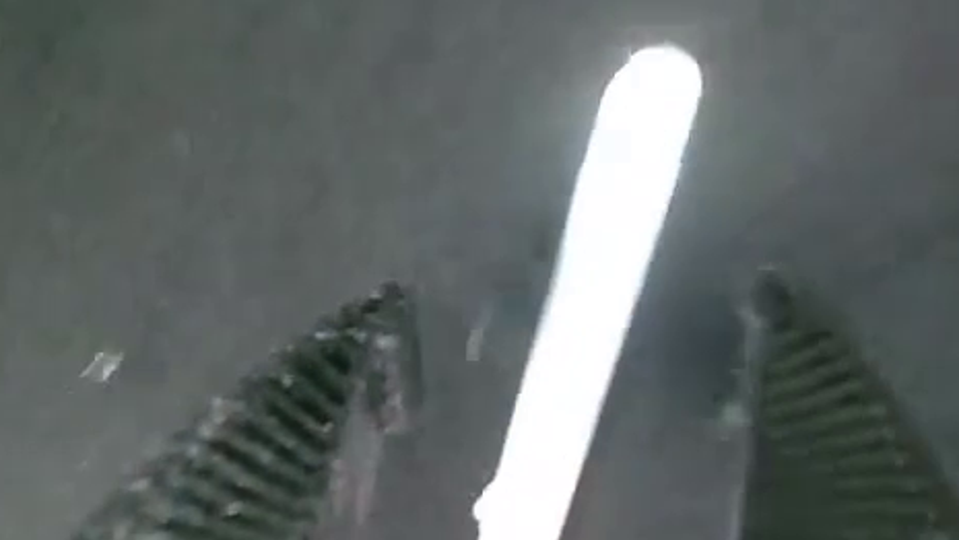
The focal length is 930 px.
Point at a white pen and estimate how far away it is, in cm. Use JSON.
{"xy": [638, 139], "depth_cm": 14.3}
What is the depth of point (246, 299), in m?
0.154
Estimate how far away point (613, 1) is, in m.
0.134
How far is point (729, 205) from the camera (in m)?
0.149
